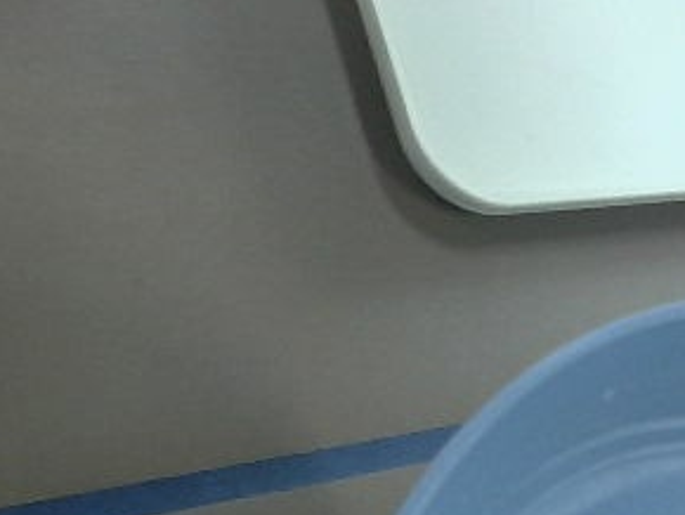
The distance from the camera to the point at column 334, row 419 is 339 millimeters.
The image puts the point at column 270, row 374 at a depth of 334 millimeters.
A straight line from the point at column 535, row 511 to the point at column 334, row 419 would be 142 millimeters long.
